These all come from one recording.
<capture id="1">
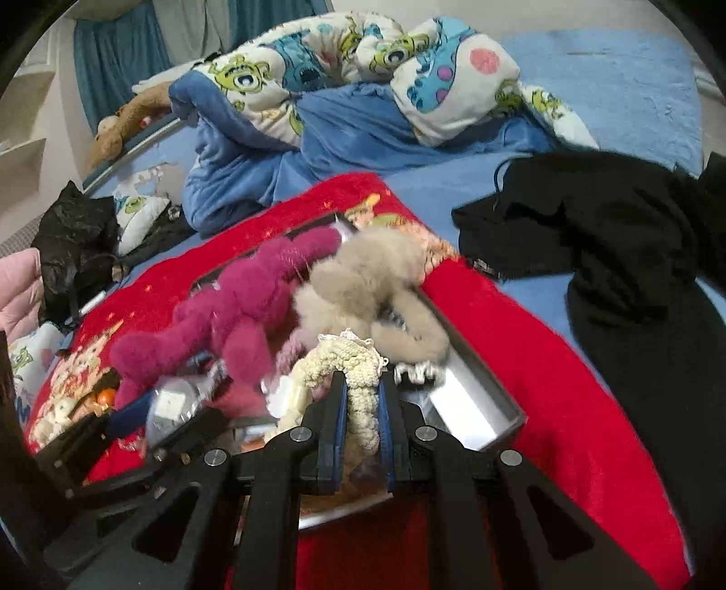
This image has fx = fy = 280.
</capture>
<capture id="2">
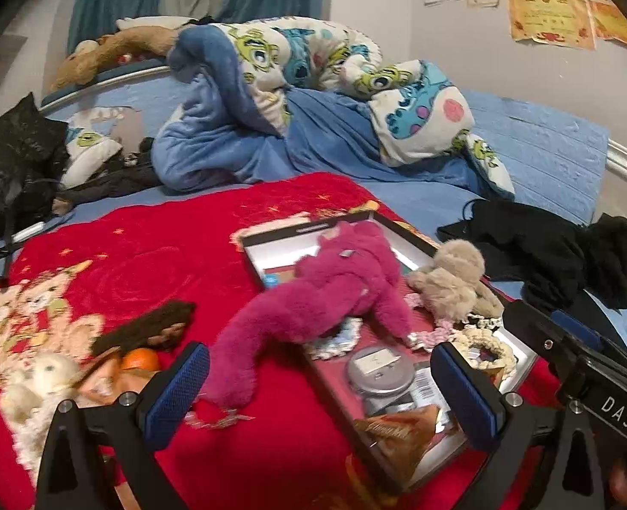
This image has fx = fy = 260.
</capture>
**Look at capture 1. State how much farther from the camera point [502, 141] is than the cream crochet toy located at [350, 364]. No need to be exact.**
About 445 millimetres

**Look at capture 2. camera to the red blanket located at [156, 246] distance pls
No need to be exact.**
About 383 millimetres

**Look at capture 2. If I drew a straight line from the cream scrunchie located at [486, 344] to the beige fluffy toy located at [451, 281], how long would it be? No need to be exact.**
About 70 millimetres

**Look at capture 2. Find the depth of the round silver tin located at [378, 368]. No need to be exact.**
About 189 millimetres

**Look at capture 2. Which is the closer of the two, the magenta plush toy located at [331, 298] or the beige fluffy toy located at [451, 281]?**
The magenta plush toy

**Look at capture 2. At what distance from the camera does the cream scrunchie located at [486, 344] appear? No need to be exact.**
About 190 millimetres

